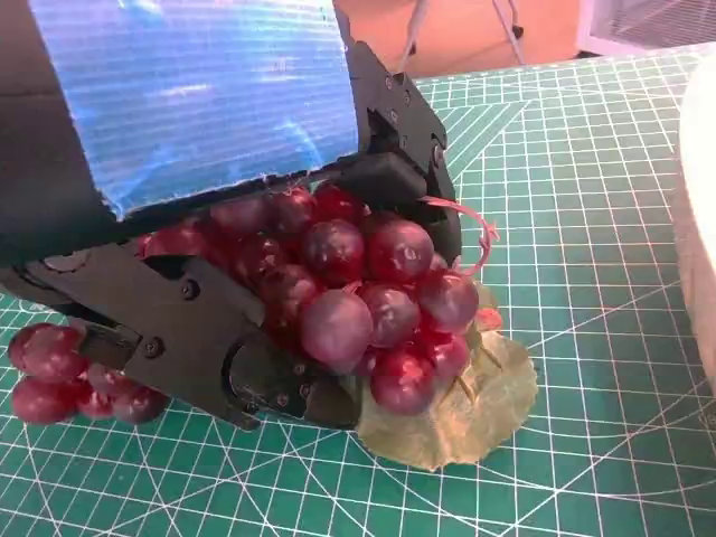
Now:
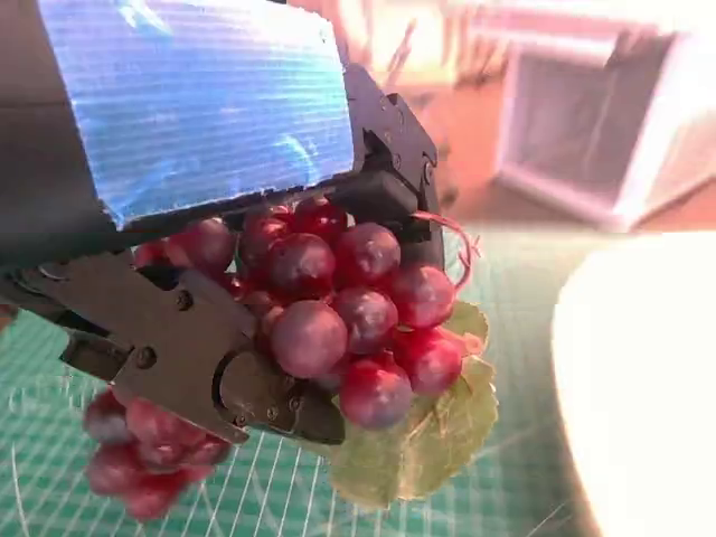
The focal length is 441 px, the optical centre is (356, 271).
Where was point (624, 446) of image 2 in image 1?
out of view
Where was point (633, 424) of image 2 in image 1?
out of view
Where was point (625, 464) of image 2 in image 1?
out of view
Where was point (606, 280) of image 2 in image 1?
out of view
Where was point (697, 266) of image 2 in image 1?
out of view
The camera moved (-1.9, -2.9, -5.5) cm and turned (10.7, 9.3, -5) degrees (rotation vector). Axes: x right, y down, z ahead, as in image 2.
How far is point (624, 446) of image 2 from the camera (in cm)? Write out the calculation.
In image 1: out of view, so can't triangulate
Estimated depth ≈ 18.8 cm
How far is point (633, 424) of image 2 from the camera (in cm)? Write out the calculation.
In image 1: out of view, so can't triangulate
Estimated depth ≈ 19.7 cm
